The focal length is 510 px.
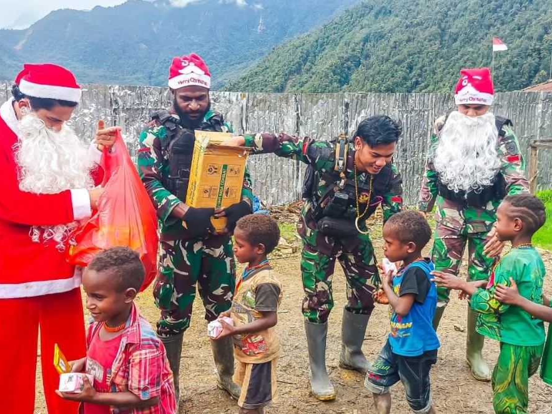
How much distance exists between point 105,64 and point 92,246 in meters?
70.7

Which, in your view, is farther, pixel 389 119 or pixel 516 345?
pixel 389 119

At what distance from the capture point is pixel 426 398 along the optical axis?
290 cm

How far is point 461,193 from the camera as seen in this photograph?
3838mm

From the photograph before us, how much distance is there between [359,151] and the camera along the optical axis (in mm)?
3423

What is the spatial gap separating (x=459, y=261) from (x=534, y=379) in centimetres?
108

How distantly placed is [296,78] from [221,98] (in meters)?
20.9

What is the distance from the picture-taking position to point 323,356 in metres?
3.70

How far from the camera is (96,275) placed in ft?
6.70

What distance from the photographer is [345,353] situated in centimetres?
399

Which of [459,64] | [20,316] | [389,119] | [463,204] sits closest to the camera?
[20,316]

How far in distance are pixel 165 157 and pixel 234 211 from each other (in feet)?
1.85

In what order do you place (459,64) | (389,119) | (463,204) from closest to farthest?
(389,119), (463,204), (459,64)

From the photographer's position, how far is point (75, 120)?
693cm

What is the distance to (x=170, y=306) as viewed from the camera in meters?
3.32

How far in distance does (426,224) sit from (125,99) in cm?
554

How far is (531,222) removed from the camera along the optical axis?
2.71 metres

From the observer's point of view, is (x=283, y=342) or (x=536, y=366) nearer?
(x=536, y=366)

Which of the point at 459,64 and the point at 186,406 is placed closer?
the point at 186,406

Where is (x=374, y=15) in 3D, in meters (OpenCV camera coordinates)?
(7.10, -13.71, 36.43)

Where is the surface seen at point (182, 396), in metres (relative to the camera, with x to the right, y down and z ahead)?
(-0.66, 1.35, 3.64)

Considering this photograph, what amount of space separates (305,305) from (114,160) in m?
1.71

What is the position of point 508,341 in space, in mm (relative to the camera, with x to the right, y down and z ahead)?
(1259, 727, 2736)
